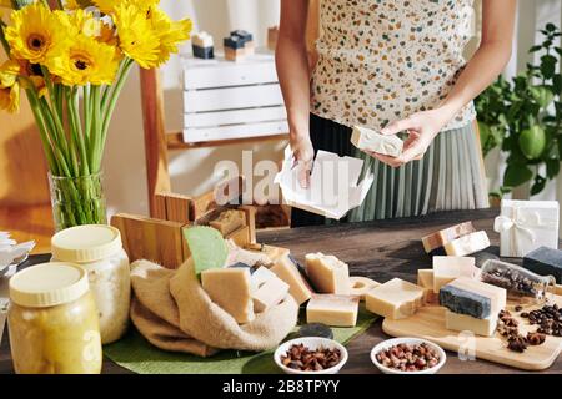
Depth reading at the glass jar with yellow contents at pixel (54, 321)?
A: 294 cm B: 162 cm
B: 162 cm

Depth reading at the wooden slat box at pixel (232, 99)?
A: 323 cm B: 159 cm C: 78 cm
A: 323 cm

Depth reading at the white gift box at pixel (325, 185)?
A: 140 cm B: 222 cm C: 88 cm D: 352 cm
B: 222 cm

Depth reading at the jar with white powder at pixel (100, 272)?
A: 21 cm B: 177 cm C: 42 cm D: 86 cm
B: 177 cm

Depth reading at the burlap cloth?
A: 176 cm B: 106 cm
A: 176 cm

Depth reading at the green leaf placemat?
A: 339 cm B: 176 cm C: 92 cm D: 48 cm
B: 176 cm

